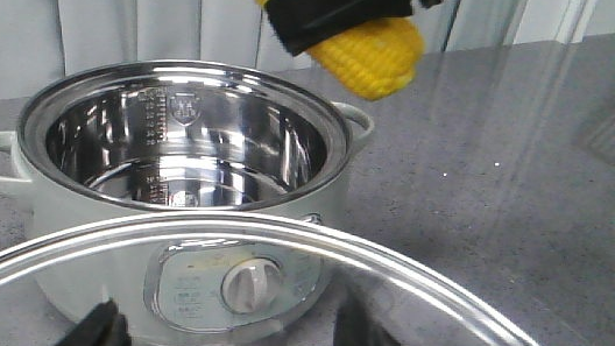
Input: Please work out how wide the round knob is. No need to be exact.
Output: approx. 4 centimeters
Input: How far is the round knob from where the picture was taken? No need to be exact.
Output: approx. 33 centimeters
